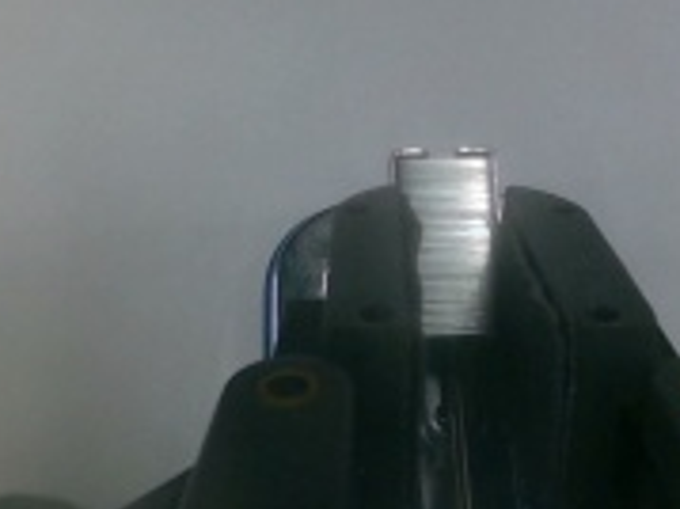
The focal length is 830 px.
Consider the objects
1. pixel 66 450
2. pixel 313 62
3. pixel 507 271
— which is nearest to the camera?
pixel 507 271

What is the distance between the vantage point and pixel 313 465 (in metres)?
0.061

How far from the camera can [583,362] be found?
2.87 inches

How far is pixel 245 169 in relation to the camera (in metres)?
0.160

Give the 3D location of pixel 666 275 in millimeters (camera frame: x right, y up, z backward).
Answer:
(59, -4, -148)

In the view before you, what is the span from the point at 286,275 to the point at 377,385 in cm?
5.1

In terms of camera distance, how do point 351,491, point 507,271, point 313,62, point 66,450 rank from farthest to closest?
point 313,62 > point 66,450 > point 507,271 > point 351,491

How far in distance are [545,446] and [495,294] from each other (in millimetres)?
22

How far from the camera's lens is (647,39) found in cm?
16.6

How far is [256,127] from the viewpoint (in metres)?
0.163

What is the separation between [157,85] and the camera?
0.168m

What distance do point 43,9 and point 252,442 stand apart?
0.467 ft

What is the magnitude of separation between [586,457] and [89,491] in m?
0.093

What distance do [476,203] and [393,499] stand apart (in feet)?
0.133

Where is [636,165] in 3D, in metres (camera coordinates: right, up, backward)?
(0.057, 0.017, -0.156)

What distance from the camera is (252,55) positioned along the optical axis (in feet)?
0.556

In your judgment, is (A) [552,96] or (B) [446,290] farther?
(A) [552,96]

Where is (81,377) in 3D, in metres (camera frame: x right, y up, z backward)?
(-0.044, -0.021, -0.147)

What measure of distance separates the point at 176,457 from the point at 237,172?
0.175 feet

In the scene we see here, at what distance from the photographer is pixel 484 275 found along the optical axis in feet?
0.319

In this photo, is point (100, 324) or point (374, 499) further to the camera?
point (100, 324)

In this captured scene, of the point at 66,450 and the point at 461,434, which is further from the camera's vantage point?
the point at 66,450

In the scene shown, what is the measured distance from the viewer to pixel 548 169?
15.7 centimetres
